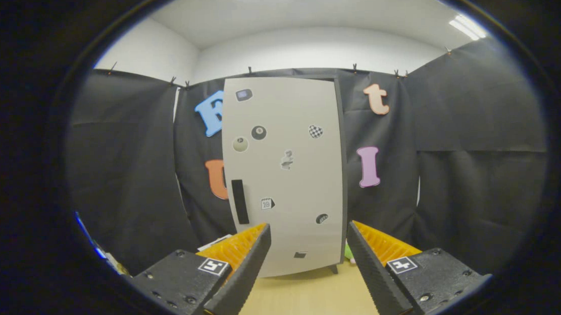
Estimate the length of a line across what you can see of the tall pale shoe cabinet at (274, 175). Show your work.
True span ≈ 32.2 cm
Endpoints: (224, 178), (343, 173)
Span in the image = sqrt((343 - 224)^2 + (178 - 173)^2) = 119 px
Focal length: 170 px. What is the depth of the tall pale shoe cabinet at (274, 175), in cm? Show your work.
Distance = focal length * true span / span in the image = 170 * 32.2 / 119 = 46.0 cm
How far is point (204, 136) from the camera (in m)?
0.952
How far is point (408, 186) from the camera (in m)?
1.017
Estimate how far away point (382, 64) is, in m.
1.015
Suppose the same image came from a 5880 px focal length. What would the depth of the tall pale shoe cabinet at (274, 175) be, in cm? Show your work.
Distance = focal length * true span / span in the image = 5880 * 32.2 / 119 = 1591.1 cm
